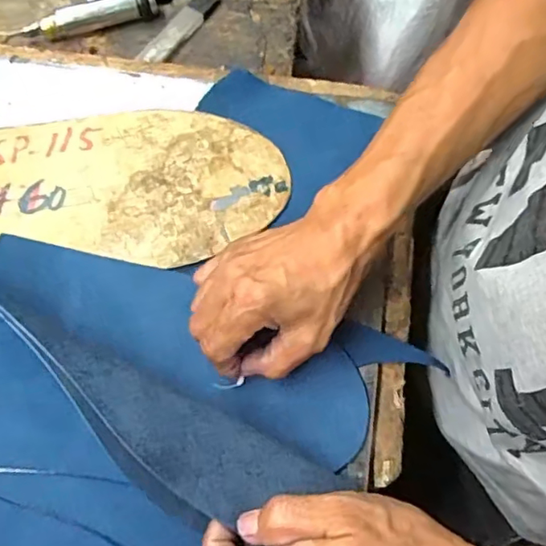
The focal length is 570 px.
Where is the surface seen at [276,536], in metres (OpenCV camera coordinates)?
(0.001, 0.130, 0.279)

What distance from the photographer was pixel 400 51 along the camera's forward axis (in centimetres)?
85.4

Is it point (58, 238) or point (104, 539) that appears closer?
point (104, 539)

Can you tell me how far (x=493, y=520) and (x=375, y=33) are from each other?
2.222 ft

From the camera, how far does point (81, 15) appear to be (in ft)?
1.675

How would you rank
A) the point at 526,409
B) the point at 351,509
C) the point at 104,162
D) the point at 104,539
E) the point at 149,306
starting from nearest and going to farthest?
the point at 351,509, the point at 526,409, the point at 104,539, the point at 149,306, the point at 104,162

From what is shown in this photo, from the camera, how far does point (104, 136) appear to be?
451mm

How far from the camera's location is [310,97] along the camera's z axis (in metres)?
0.474

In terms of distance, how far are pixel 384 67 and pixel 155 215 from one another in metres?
0.582

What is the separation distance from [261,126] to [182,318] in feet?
0.572

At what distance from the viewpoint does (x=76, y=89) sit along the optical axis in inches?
18.46

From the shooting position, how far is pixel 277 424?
0.375 meters

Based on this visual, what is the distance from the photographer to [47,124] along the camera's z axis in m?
0.452

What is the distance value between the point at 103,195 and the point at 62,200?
0.032m

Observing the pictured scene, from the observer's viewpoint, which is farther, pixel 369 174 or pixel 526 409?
pixel 369 174

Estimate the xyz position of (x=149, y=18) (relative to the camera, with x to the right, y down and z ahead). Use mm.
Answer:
(-118, -242, 535)

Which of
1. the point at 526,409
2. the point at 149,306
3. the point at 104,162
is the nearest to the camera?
the point at 526,409

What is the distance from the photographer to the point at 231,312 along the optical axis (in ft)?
1.108

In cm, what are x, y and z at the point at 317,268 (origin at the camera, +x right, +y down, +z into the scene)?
(2.6, -0.3, 34.3)

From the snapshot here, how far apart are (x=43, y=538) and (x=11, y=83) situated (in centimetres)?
36.0

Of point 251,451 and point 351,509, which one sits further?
point 251,451

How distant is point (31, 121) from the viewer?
454 millimetres

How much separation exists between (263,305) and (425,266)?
22.3 centimetres
